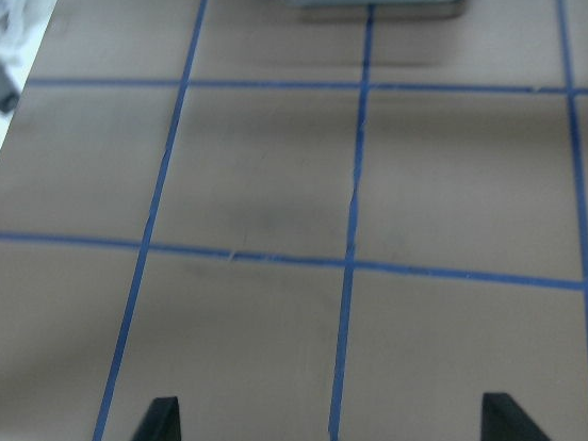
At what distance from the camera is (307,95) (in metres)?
0.629

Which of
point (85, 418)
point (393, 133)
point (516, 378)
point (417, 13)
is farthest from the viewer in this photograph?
point (417, 13)

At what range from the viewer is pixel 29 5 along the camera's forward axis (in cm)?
79.4

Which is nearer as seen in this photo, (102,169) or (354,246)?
(354,246)

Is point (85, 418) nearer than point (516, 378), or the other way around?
point (516, 378)

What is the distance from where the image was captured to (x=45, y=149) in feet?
2.138

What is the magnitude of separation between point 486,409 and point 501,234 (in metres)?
0.423

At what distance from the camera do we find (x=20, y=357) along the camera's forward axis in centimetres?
54.7

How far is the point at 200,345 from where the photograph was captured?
526 mm

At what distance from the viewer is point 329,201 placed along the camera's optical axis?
0.569m

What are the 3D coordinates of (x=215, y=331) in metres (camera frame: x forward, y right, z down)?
(0.530, -0.084, 0.120)

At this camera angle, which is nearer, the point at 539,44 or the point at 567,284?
the point at 567,284

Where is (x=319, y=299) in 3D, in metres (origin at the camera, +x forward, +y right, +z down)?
(0.528, 0.027, 0.085)

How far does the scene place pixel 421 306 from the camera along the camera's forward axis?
51.2 cm

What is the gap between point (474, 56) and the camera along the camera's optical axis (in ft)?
2.026

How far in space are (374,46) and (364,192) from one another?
209 millimetres

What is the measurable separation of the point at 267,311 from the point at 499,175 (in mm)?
298

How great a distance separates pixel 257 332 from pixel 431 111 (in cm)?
33.1

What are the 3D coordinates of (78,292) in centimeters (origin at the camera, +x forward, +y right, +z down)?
(56.8, -25.0, 8.3)

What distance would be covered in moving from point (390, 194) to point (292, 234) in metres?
0.121

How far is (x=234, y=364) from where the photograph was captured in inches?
20.23

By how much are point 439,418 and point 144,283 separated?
343 mm

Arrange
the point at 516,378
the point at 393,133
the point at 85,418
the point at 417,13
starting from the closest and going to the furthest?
the point at 516,378 → the point at 85,418 → the point at 393,133 → the point at 417,13
